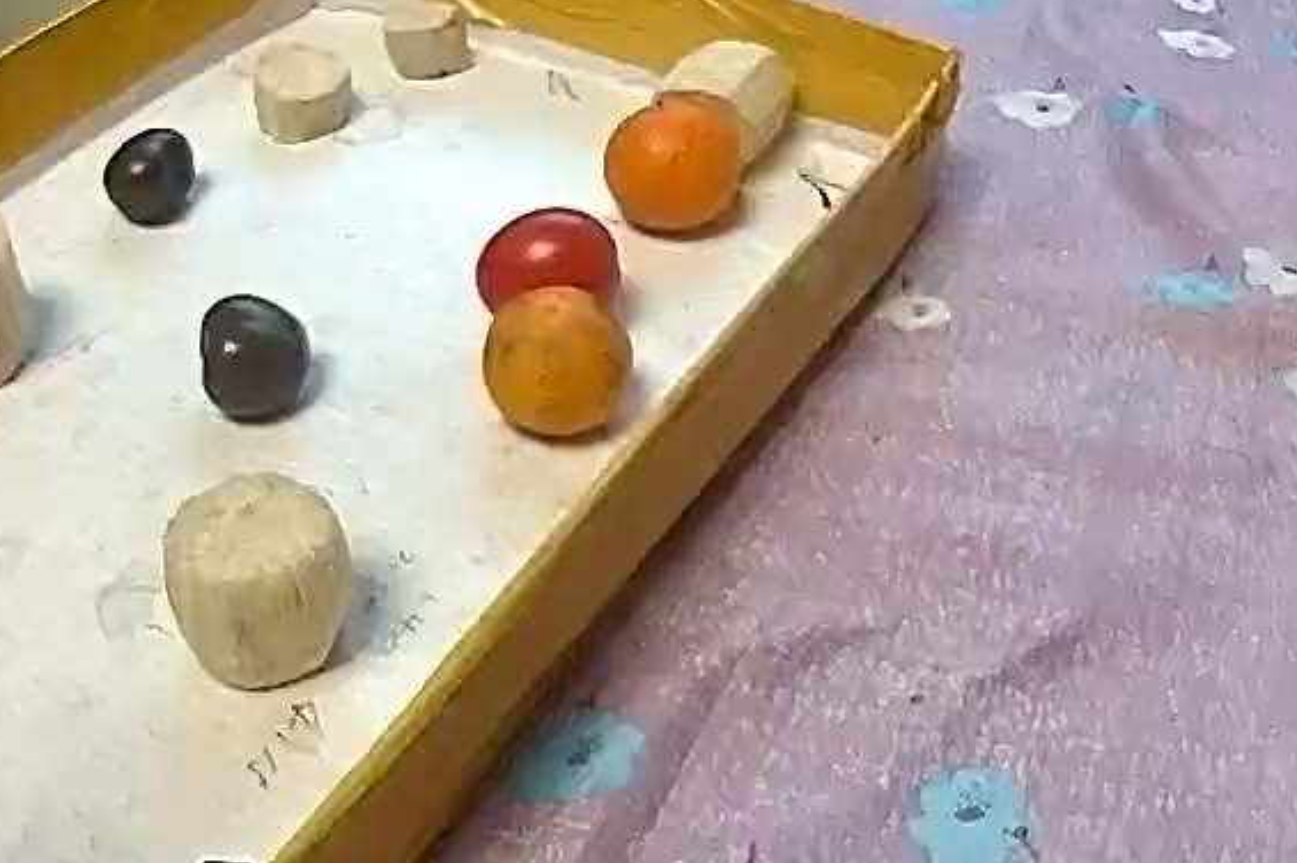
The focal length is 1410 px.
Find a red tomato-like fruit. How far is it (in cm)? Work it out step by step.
Position in the image: (554, 242)
Edge pixels: (476, 262), (616, 251)
Apparent span = √((616 - 476)² + (262 - 251)²) = 140 px
True span ≈ 3.2 cm
Depth = focal length × true span / apparent span = 1410 × 3.2 / 140 = 32.2 cm
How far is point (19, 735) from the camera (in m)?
0.226
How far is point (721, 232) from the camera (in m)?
0.357
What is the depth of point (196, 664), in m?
0.243
